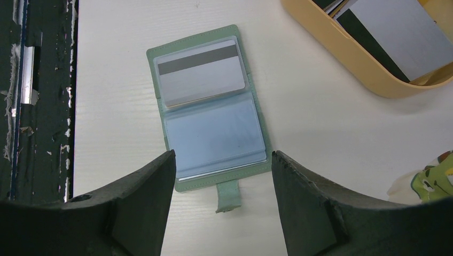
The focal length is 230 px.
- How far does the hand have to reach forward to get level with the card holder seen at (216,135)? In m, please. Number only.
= 0.060
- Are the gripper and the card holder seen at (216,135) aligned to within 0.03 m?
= no
